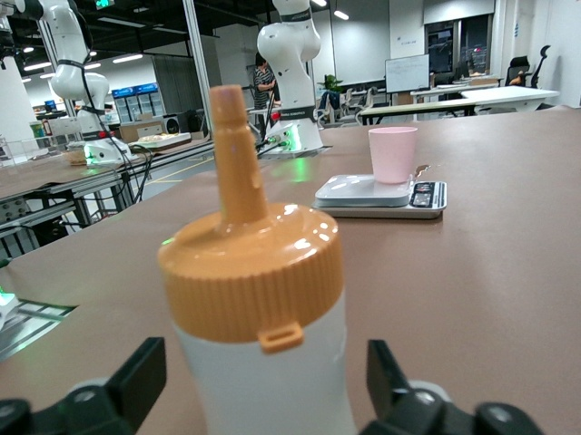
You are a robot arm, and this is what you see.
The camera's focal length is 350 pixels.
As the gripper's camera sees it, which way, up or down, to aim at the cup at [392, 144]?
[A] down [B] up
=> B
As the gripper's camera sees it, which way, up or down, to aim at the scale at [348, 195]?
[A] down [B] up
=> B
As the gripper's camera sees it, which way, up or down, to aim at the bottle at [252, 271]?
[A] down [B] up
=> B
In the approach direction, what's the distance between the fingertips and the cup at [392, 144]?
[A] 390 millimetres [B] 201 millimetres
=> A
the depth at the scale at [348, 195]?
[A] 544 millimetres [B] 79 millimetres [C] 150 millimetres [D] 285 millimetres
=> A
